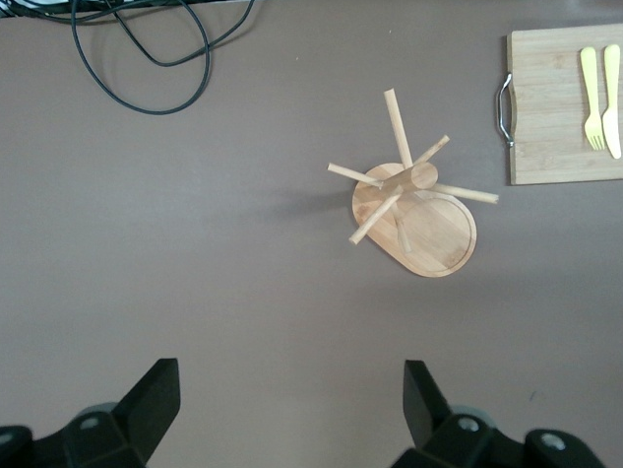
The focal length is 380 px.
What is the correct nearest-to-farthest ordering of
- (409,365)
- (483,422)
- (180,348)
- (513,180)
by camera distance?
(483,422), (409,365), (513,180), (180,348)

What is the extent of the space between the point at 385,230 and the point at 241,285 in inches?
10.03

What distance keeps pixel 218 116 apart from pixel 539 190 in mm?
539

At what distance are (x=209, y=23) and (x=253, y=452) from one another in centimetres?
72.4

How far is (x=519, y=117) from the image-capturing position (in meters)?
0.597

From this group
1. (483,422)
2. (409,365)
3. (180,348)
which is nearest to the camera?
(483,422)

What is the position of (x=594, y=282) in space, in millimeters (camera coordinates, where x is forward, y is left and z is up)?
(624, -472, -80)

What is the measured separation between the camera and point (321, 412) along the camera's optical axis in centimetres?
64.8

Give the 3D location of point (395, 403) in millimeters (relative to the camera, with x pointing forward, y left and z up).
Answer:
(644, -143, -289)

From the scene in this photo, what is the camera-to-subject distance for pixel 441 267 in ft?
2.037

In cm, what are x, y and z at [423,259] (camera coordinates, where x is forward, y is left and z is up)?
(62.1, -18.3, -4.2)

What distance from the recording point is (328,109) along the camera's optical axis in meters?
0.621

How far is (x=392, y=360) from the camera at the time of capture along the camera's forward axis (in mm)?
640

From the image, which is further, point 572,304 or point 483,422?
point 572,304

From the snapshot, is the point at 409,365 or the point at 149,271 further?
the point at 149,271

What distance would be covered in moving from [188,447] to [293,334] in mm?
274

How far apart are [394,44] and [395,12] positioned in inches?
2.01

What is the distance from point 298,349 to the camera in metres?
0.643

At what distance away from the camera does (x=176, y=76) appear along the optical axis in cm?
62.4

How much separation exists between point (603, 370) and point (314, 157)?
0.604 meters

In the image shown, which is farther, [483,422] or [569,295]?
[569,295]

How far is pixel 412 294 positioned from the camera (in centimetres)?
63.3

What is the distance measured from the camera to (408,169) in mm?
352
